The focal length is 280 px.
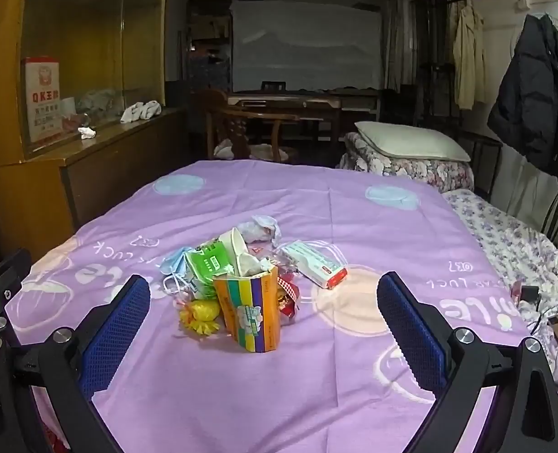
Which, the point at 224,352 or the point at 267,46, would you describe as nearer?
the point at 224,352

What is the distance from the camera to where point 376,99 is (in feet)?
10.433

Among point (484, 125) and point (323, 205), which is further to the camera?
point (484, 125)

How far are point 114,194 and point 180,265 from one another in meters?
0.471

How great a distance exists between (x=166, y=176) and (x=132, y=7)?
3.005 ft

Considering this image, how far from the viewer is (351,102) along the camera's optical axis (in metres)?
3.196

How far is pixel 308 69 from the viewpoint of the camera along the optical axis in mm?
3001

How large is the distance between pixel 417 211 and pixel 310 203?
278 millimetres

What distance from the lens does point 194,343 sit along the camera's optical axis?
319 millimetres

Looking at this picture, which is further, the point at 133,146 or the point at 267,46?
the point at 267,46

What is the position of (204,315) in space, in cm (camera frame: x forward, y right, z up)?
(32.0, -8.8, -10.9)

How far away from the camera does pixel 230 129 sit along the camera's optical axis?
4.369ft

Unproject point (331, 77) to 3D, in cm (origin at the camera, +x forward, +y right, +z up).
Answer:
(304.5, 66.5, 180.9)

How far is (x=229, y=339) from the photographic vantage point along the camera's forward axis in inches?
12.97

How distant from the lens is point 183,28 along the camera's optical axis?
8.925 feet

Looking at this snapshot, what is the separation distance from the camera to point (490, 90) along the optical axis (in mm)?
1352

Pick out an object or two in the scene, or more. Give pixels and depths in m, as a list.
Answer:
- purple bedspread (309, 384): 0.275 m
- yellow wrapper (200, 314): 0.318 m
- striped paper carton (251, 314): 0.294 m
- green packet (209, 262): 0.346 m
- blue face mask (175, 264): 0.409 m
- pillow (409, 141): 1.387 m

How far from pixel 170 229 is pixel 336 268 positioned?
0.334 metres
